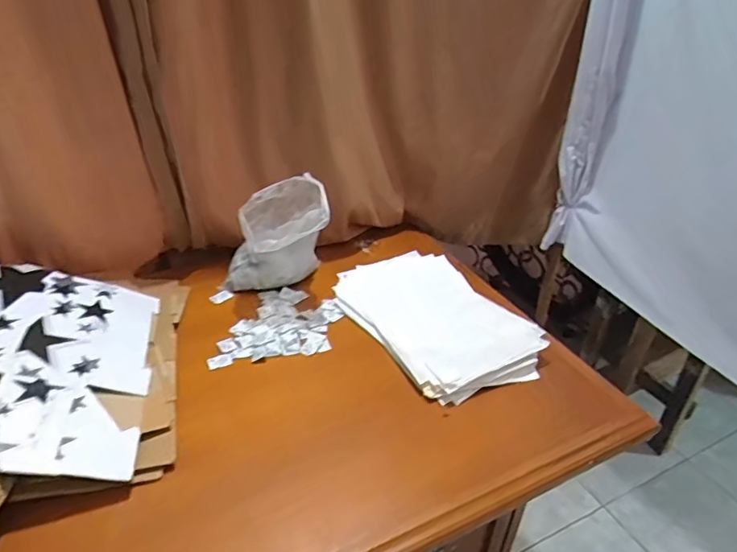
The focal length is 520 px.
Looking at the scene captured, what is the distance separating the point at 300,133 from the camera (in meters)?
1.06

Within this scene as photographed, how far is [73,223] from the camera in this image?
1.01 metres

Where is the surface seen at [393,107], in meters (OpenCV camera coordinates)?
(0.058, -0.392, 1.205)

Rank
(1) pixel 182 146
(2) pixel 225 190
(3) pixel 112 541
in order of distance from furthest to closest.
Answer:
(2) pixel 225 190 > (1) pixel 182 146 > (3) pixel 112 541

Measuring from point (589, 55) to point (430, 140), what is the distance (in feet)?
1.30

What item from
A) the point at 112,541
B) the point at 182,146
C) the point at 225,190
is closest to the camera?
the point at 112,541

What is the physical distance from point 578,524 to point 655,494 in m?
0.33

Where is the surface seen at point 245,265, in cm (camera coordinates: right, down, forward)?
(-25.7, -2.3, 108.7)

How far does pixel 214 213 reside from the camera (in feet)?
3.63

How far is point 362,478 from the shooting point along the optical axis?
734 mm

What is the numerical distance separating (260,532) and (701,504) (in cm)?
156.7

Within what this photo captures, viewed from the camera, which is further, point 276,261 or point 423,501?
point 276,261

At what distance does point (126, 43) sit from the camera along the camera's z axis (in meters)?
0.86

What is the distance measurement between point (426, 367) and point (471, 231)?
676 millimetres

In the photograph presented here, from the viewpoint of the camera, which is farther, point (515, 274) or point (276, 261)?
point (515, 274)

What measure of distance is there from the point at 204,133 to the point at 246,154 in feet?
0.35

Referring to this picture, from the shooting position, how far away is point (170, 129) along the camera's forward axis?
942mm

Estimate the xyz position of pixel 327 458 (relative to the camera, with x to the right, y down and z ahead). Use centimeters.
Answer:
(-5.9, 26.3, 75.0)

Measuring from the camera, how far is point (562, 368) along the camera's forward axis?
916 millimetres

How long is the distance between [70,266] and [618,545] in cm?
162.6

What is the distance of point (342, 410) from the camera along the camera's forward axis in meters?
0.78

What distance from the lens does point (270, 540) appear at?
71.8cm
